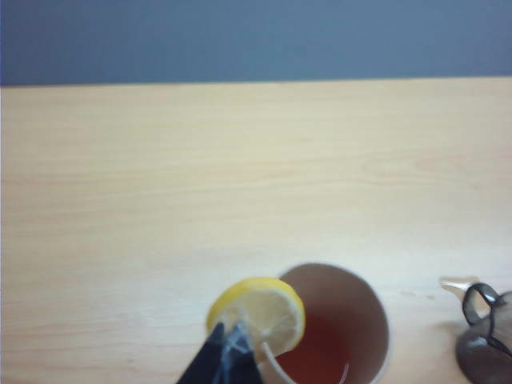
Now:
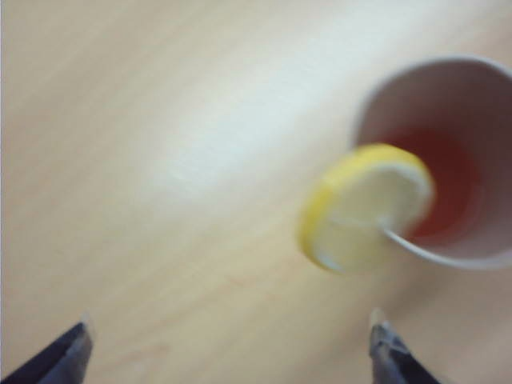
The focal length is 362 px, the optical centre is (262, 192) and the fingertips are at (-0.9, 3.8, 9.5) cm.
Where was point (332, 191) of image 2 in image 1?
[245, 287]
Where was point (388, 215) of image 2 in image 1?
[271, 332]
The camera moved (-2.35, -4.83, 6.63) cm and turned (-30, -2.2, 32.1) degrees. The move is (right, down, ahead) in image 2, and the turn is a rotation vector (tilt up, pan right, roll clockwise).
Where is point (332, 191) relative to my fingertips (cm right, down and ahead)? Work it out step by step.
In image 1: (245, 287)
Lens distortion: small
With the camera's turn undone = (245, 287) rotated by (30, 2.2, -32.1) degrees = (259, 94)
Disparity in y = 94 - 191 = -97 px
Pixels from centre = 94 - 192 = -98 px
Depth = (focal length × move down - pixels from centre × move ahead) / disparity = (362 × (-4.83) - (-98) × 6.63) / (-97) = (-1748.46 - (-649.74)) / (-97) = -1098.72 / (-97) = 11.3 cm
Right of the camera = (x - centre x) × depth / focal length = (332 - 262) × 11.3 / 362 = 2.2 cm
Down from the camera = (y - centre y) × depth / focal length = (191 - 192) × 11.3 / 362 = 0.0 cm
Offset = (right, down, depth) - fingertips = (2.2, 0.0, 11.3) - (-0.9, 3.8, 9.5) = (3.1, -3.8, 1.8) cm
If I closed now, would that point be between the fingertips? no
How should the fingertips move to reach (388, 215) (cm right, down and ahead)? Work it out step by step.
In image 1: (271, 332)
Lens distortion: small
With the camera's turn undone = (271, 332) rotated by (30, 2.2, -32.1) degrees = (302, 116)
Disparity in y = 116 - 215 = -99 px
Pixels from centre = 116 - 192 = -76 px
Depth = (focal length × move down - pixels from centre × move ahead) / disparity = (362 × (-4.83) - (-76) × 6.63) / (-99) = (-1748.46 - (-503.88)) / (-99) = -1244.58 / (-99) = 12.6 cm
Right of the camera = (x - centre x) × depth / focal length = (388 - 262) × 12.6 / 362 = 4.4 cm
Down from the camera = (y - centre y) × depth / focal length = (215 - 192) × 12.6 / 362 = 0.8 cm
Offset = (right, down, depth) - fingertips = (4.4, 0.8, 12.6) - (-0.9, 3.8, 9.5) = (5.3, -3.0, 3.1) cm
If I closed now, would that point be between the fingertips? no
